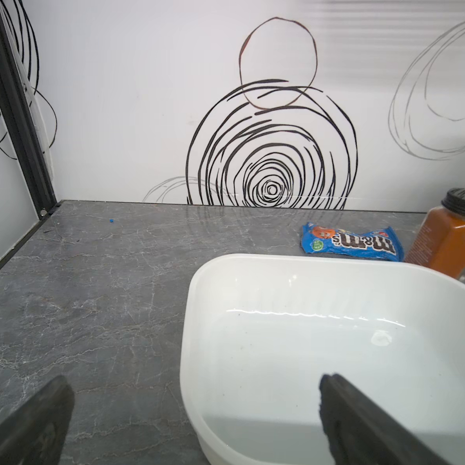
L/R of the amber bottle w.r.t. gripper = right
TCP to the amber bottle along tool axis = 18.4 centimeters
